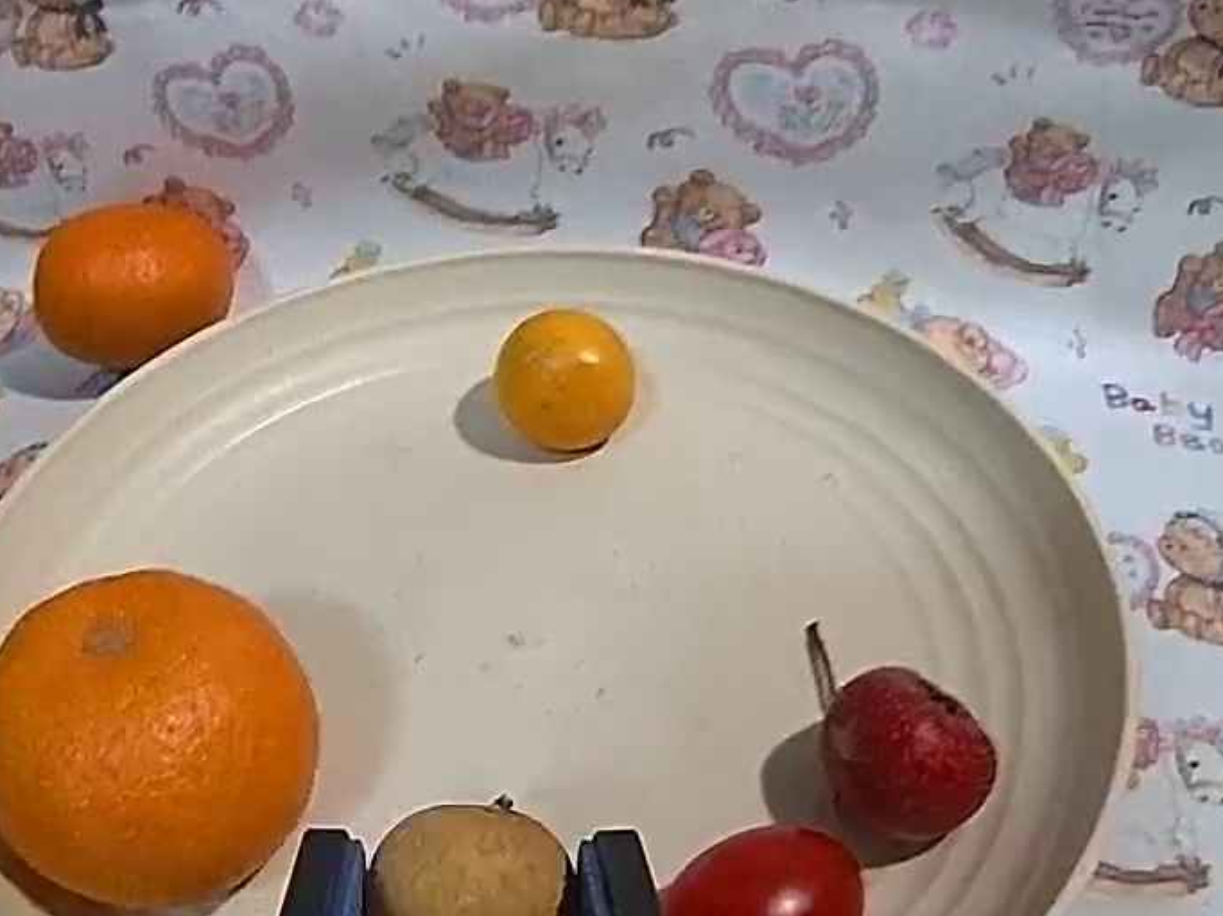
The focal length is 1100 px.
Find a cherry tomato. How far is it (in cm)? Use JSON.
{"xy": [768, 907], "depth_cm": 12.6}
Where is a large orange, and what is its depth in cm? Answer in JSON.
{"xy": [149, 737], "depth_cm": 13.3}
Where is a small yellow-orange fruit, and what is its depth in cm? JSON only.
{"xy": [565, 379], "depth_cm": 20.8}
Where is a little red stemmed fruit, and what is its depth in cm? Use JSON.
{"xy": [906, 755], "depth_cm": 13.8}
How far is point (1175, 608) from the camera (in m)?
0.181
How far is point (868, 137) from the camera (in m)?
0.218
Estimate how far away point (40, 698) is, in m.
0.136
